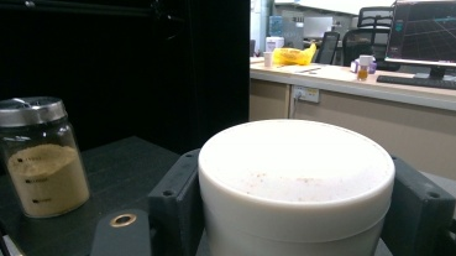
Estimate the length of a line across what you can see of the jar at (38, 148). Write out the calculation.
Real span ≈ 11.6 cm
Edges: (24, 98), (57, 214)
Span in the image = sqrt((57 - 24)^2 + (214 - 98)^2) = 121 px
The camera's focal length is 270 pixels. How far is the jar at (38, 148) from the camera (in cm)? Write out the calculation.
Distance from the camera = focal length * real span / span in the image = 270 * 11.6 / 121 = 25.9 cm
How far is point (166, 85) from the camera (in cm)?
148.4
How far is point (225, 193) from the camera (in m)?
0.066
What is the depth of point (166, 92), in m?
1.499
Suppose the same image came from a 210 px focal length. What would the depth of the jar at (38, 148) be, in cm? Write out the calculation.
Distance from the camera = focal length * real span / span in the image = 210 * 11.6 / 121 = 20.1 cm
